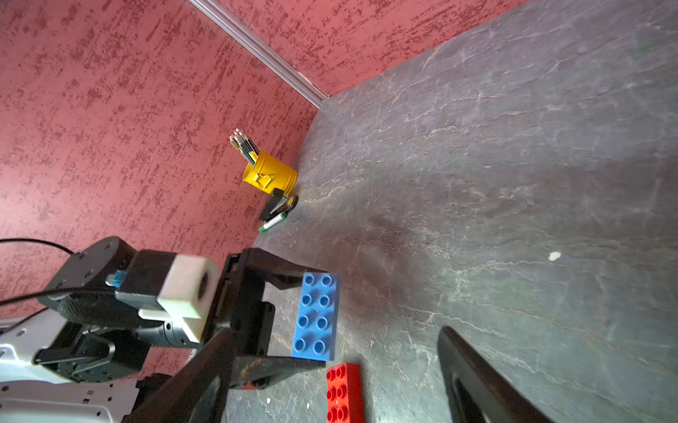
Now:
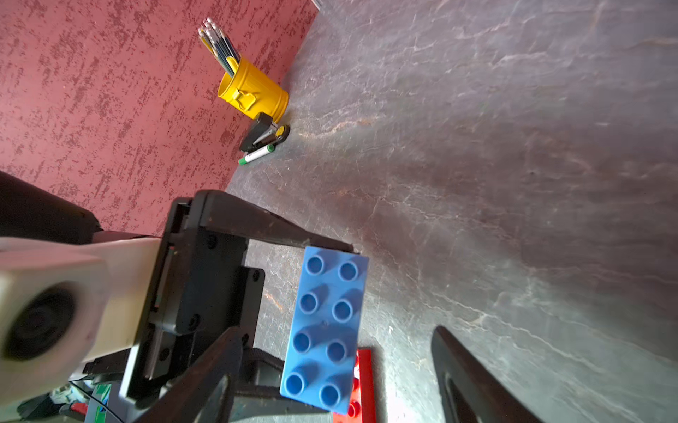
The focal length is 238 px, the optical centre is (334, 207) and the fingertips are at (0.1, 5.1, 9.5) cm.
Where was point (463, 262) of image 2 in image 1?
[417, 277]
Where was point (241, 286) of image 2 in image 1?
[260, 316]
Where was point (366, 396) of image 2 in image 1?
[354, 403]
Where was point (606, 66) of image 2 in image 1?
[486, 130]
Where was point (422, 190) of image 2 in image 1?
[388, 228]
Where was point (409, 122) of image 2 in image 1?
[378, 181]
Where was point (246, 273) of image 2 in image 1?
[264, 306]
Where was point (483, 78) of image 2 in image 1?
[421, 145]
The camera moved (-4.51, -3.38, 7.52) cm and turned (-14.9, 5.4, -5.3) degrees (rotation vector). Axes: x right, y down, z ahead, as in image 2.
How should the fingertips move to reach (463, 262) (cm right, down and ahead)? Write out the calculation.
Same point in image 1: (417, 277)
Lens distortion: small
Corrected for the turn = (417, 277) rotated by (14.9, -5.4, 5.3) degrees = (386, 218)
Shift in x = 386 - 463 = -77 px
Pixels from centre = 386 - 334 = 52 px
Depth = (focal length * move right - pixels from centre * move ahead) / shift = (238 * (-4.51) - 52 * 7.52) / (-77) = (-1073.38 - 391.04) / (-77) = -1464.42 / (-77) = 19.0 cm
Right of the camera ~ 10.3 cm
Down from the camera ~ 4.2 cm
From the fingertips = (right, down, depth) - fingertips = (10.3, 4.2, 19.0) - (0.1, 5.1, 9.5) = (10.2, -0.9, 9.5) cm
Between the fingers? no
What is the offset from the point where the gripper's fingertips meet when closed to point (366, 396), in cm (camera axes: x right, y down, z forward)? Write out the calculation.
Same point in image 1: (354, 403)
Lens distortion: small
Corrected for the turn = (354, 403) rotated by (14.9, -5.4, 5.3) degrees = (317, 316)
Shift in y = 316 - 396 = -80 px
Pixels from centre = 316 - 207 = 109 px
Depth = (focal length * move down - pixels from centre * move ahead) / shift = (238 * (-3.38) - 109 * 7.52) / (-80) = (-804.44 - 819.68) / (-80) = -1624.12 / (-80) = 20.3 cm
Right of the camera ~ 2.7 cm
Down from the camera ~ 15.2 cm
From the fingertips = (right, down, depth) - fingertips = (2.7, 15.2, 20.3) - (0.1, 5.1, 9.5) = (2.6, 10.1, 10.8) cm
Between the fingers? no
